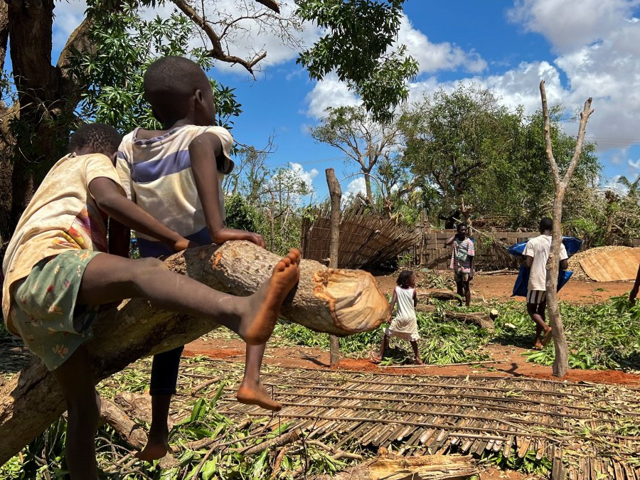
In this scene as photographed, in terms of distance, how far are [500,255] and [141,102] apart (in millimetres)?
13891

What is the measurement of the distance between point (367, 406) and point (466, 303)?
6.10m

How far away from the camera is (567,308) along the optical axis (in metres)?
9.40

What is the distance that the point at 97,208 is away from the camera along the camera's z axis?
6.84ft

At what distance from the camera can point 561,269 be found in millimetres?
7087

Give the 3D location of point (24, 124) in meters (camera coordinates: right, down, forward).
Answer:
(-3.40, -1.33, 6.65)

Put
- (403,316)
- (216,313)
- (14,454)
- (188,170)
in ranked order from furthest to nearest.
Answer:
(403,316) > (14,454) > (188,170) > (216,313)

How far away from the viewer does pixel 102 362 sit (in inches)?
87.2

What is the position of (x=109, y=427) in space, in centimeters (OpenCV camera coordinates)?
(-136, 121, 371)

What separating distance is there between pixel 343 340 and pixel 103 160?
625cm

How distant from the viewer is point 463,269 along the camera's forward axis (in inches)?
391

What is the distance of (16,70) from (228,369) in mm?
4730

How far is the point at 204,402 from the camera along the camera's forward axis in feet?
13.0

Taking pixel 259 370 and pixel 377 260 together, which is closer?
pixel 259 370

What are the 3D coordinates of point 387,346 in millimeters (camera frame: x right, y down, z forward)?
(870, 1377, 7260)

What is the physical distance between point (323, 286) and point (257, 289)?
0.21 m

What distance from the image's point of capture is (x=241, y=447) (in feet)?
11.6

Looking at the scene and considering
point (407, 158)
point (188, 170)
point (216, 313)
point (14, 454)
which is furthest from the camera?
point (407, 158)

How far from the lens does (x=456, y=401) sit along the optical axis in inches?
178

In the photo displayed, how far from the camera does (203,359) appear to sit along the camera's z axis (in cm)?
659

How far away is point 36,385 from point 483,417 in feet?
9.65

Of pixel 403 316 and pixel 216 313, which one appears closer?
pixel 216 313

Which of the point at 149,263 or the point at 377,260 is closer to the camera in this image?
the point at 149,263
